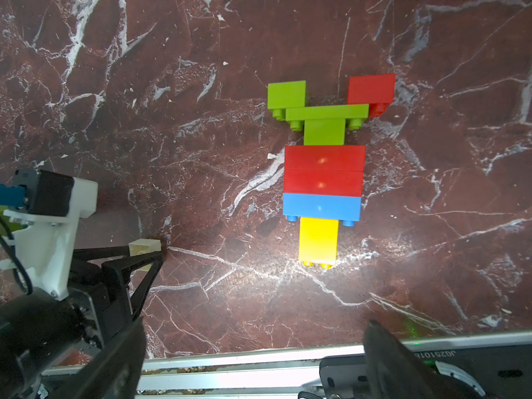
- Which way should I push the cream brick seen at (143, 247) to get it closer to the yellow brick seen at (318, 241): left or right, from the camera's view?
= right
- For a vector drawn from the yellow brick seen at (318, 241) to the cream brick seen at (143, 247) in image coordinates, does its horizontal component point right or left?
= left
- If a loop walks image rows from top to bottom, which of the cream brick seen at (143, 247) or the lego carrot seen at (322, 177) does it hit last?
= the cream brick
